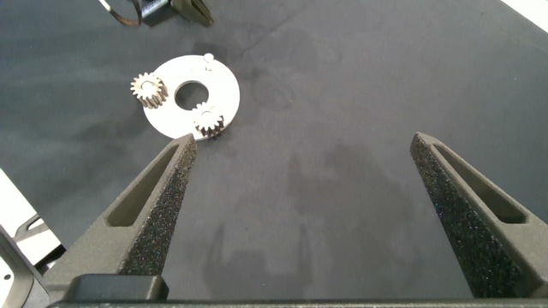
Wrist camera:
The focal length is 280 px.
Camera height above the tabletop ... 14.8 in
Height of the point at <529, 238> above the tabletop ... 12.0 in
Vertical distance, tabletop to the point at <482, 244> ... 11.7 in
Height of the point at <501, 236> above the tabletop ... 12.0 in
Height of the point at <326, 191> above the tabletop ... 0.0 in
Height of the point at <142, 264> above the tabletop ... 11.5 in
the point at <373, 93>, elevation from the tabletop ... 0.0 in
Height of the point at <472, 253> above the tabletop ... 11.4 in
